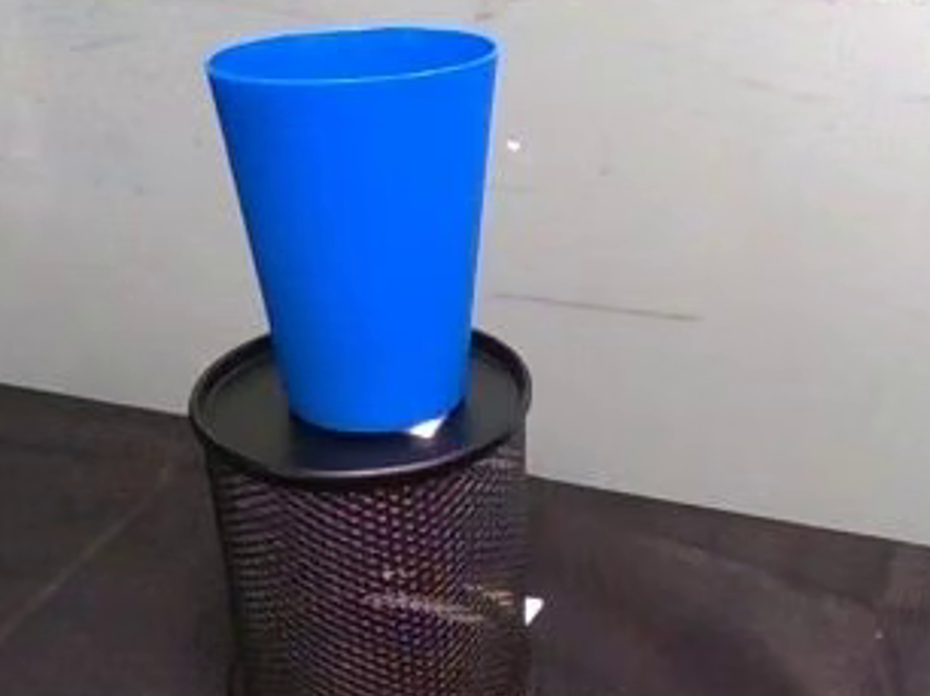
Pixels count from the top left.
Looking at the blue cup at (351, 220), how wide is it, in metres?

0.051 m

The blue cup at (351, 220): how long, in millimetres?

97 mm

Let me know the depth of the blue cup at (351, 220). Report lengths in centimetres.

24.7 cm

